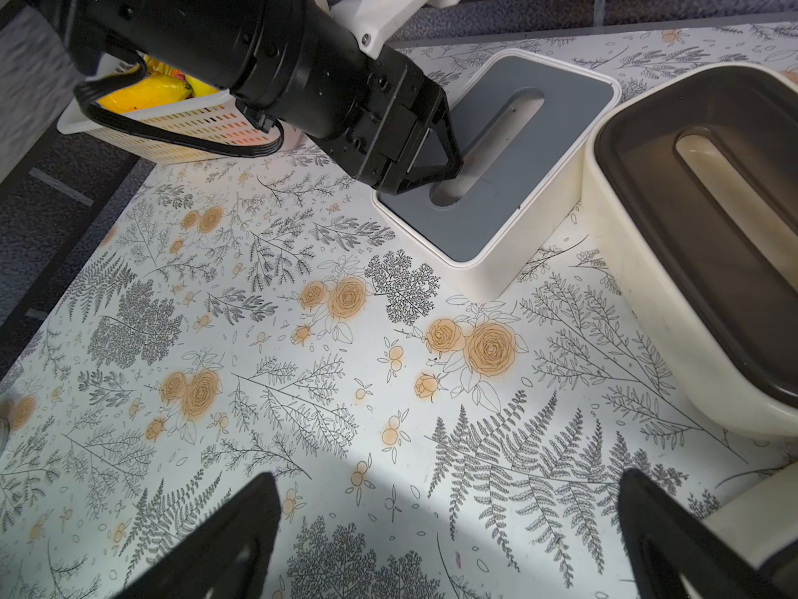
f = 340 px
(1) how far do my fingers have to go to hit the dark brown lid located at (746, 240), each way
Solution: 151 millimeters right, 33 millimeters up, 105 millimeters forward.
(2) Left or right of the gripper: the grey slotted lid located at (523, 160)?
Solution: Right.
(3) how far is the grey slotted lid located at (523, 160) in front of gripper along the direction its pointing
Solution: 201 millimeters.
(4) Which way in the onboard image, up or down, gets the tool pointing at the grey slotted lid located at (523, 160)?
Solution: Up.
